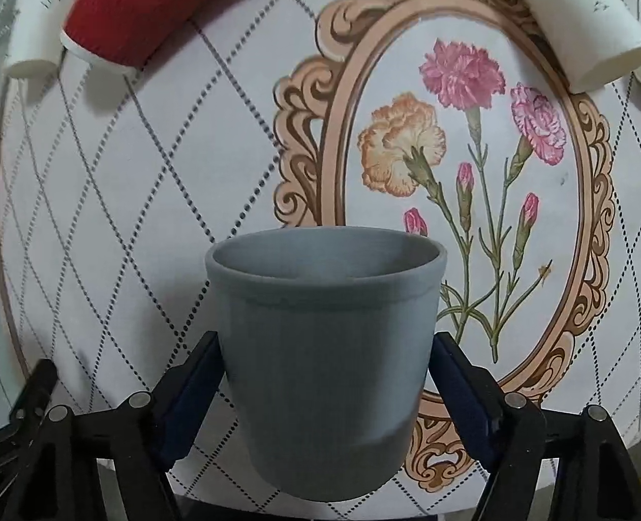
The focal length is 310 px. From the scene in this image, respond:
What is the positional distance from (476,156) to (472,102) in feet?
0.099

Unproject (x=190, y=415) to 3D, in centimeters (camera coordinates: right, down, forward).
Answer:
(-3.8, 4.5, 7.8)

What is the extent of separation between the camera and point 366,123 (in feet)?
0.478

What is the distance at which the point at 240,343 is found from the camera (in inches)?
3.39

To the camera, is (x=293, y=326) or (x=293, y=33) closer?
(x=293, y=326)

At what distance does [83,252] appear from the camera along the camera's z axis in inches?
6.93

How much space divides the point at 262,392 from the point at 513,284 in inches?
5.66

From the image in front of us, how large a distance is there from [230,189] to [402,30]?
0.426 ft

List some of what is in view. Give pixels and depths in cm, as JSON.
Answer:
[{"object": "grey cup", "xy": [326, 354], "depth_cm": 7.7}, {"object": "patterned tablecloth", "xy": [177, 172], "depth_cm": 16.0}]

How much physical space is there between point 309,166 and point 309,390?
0.109 m

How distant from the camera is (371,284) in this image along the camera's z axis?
73 millimetres

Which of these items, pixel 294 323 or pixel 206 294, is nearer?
pixel 294 323

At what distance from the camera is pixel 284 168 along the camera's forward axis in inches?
6.06

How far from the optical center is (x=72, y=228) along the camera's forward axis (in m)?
0.174

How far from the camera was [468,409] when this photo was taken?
74 millimetres

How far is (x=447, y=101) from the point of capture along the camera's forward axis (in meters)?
0.139

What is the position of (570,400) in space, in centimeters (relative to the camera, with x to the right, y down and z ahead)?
(18.7, 10.8, 16.2)

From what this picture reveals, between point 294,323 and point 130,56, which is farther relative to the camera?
point 130,56
